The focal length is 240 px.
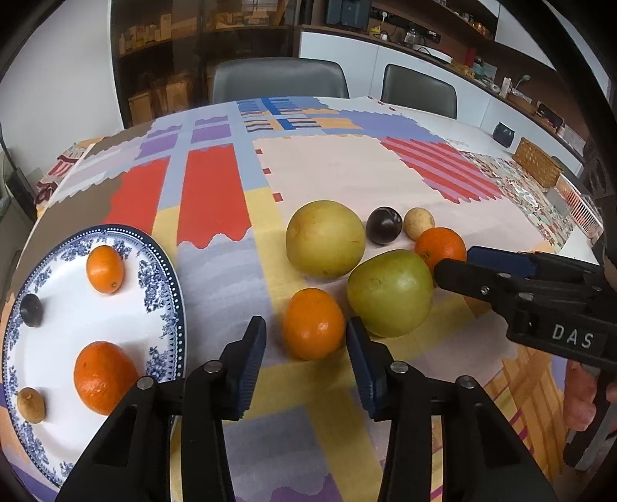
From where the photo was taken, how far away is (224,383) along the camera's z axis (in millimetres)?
71

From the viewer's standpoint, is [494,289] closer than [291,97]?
Yes

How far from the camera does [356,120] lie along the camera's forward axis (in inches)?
14.89

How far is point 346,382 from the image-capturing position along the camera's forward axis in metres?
0.115

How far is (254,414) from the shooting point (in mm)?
100

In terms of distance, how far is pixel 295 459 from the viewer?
87 mm

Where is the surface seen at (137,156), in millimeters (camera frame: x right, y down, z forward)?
(-246, -155, 257)

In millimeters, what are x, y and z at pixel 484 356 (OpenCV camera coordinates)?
(128, 67, 124)

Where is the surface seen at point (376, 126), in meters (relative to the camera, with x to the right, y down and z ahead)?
(0.130, -0.249, 0.370)

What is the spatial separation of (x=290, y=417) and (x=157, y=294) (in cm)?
10.4

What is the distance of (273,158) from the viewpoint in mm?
250

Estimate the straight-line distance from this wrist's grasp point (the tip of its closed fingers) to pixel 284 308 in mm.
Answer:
17

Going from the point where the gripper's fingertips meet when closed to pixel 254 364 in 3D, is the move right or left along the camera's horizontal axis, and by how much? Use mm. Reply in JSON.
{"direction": "left", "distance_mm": 21}

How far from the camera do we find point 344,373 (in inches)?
4.62

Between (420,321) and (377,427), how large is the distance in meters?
0.062

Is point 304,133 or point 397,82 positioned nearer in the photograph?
point 304,133

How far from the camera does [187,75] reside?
77.0 centimetres

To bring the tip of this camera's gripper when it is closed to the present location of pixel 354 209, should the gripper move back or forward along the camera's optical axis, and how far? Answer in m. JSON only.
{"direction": "forward", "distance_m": 0.072}

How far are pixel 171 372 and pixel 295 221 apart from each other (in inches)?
4.19

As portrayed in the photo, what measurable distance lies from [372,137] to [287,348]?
336mm

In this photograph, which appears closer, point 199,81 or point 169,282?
point 169,282

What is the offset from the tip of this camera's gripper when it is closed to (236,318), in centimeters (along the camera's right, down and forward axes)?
(-4.0, -0.2, 0.2)

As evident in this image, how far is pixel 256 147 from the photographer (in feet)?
0.878

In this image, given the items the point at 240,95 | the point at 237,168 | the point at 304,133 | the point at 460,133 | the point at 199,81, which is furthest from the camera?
the point at 199,81

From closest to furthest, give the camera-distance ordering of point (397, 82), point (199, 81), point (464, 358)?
point (464, 358), point (397, 82), point (199, 81)

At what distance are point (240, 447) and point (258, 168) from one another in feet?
0.789
